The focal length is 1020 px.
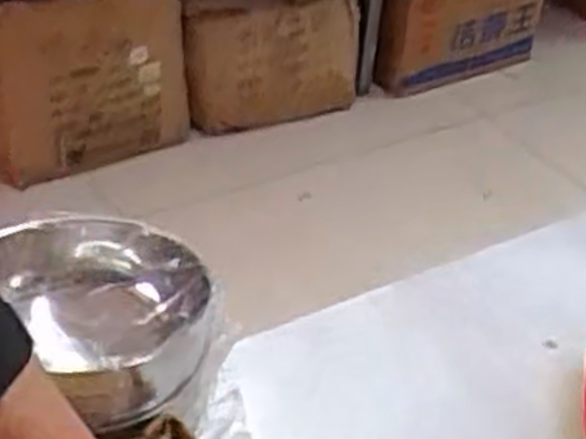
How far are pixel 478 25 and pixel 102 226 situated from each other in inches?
62.45

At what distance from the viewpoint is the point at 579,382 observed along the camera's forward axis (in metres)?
0.77

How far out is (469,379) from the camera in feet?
2.59

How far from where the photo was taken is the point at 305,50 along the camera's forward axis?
2077 mm

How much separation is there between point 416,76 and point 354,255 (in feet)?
1.65

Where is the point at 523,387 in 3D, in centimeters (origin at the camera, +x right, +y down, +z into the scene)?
(17.9, 13.0, 78.2)

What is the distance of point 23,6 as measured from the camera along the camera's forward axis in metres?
1.76

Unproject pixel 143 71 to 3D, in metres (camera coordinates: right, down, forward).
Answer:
(-0.266, -0.261, 1.861)

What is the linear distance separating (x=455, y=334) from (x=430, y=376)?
5.5 cm

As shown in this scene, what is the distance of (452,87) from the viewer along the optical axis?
2243 mm

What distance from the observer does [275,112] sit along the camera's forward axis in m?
2.11

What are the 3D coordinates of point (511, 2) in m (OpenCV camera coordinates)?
(0.441, -0.436, 2.088)

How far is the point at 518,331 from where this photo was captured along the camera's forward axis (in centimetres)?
83.5

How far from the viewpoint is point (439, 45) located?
212.3 cm

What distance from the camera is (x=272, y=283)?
5.865ft

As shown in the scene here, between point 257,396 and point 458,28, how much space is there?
1493 mm

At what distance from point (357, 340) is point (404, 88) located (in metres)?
1.45
